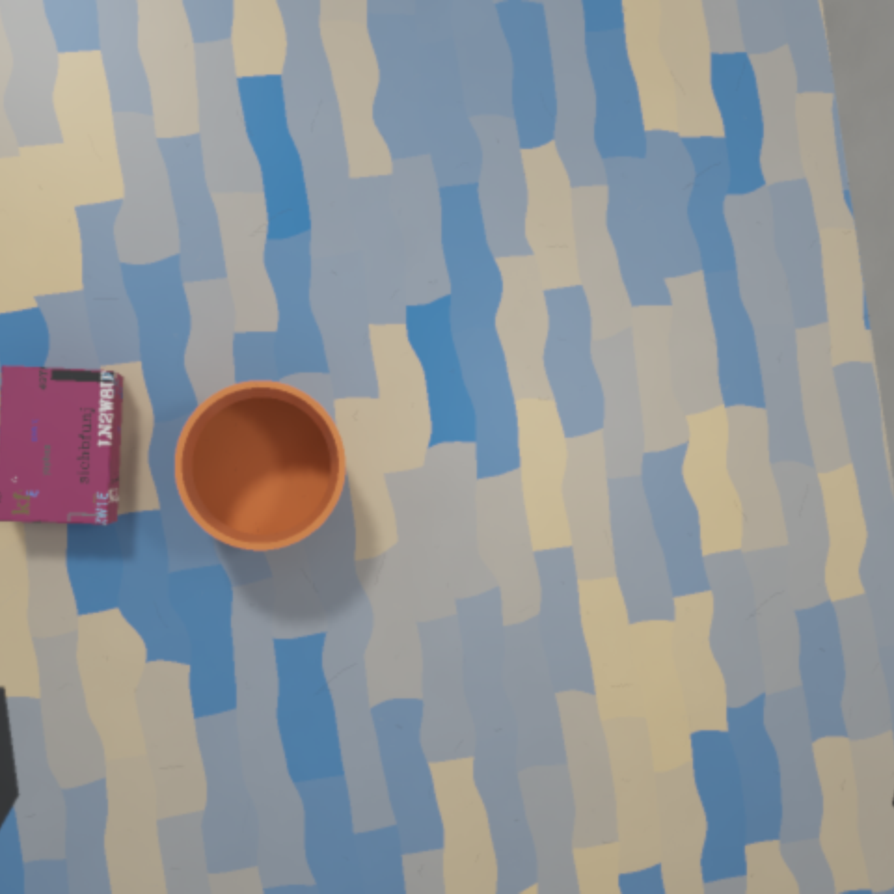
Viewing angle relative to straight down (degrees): 12
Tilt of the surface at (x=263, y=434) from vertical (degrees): 90
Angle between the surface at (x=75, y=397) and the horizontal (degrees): 0
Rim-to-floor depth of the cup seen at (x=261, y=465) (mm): 53
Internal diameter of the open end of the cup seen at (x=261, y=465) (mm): 69
